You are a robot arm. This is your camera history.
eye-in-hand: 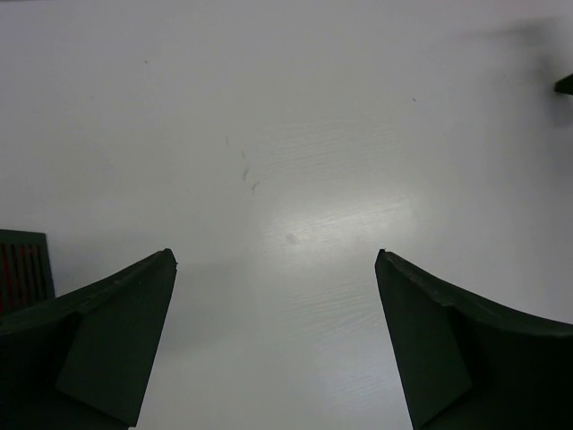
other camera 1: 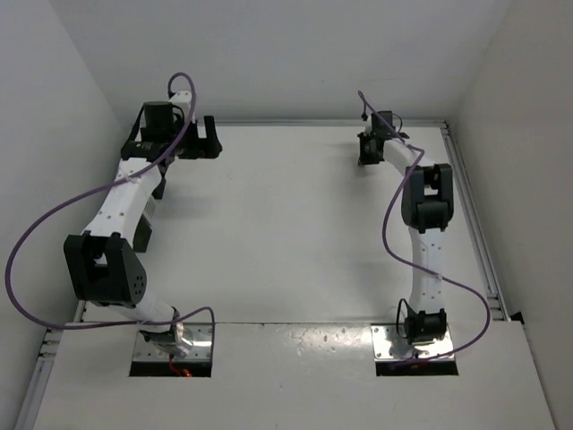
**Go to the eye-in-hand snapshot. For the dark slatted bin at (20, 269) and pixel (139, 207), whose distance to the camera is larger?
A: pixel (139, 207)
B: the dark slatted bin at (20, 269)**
A

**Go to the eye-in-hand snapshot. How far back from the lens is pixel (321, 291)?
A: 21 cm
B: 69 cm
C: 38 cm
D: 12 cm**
C

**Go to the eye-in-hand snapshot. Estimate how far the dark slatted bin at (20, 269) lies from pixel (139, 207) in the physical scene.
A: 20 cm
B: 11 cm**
B

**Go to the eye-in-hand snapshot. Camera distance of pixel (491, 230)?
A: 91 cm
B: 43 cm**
B

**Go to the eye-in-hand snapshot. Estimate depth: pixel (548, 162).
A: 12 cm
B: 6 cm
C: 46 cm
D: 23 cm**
C

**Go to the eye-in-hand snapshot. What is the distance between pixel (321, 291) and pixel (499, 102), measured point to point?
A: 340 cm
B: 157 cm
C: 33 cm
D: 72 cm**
C

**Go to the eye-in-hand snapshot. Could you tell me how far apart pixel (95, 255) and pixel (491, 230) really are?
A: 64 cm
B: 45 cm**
B

